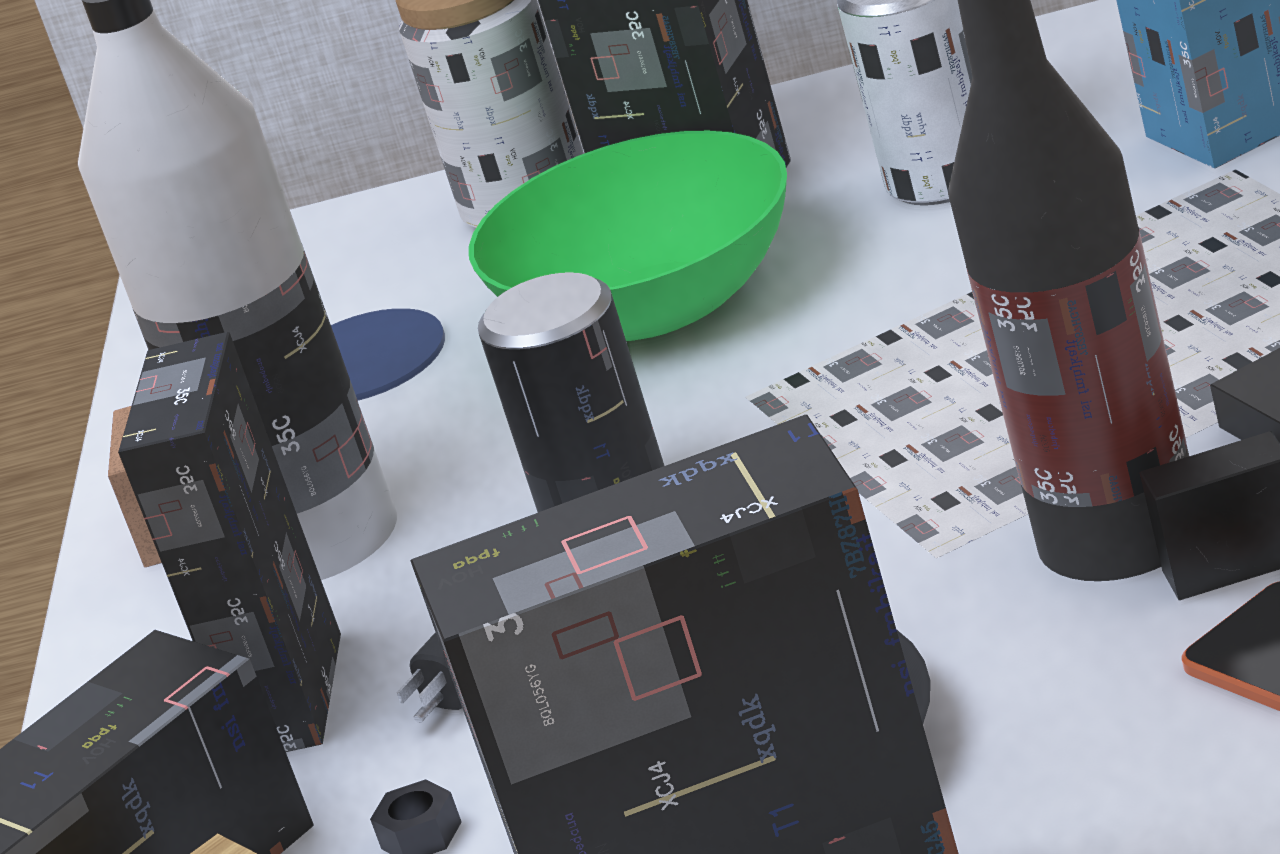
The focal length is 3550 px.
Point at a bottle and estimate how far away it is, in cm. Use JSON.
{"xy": [226, 264], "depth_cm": 168.1}
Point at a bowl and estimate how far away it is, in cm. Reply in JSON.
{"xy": [642, 224], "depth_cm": 197.2}
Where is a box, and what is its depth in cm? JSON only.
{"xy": [231, 529], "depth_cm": 157.7}
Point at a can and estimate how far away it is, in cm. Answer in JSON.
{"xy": [568, 387], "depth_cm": 167.0}
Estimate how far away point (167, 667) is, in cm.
154.6
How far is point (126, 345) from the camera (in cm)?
205.7
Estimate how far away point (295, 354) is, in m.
1.715
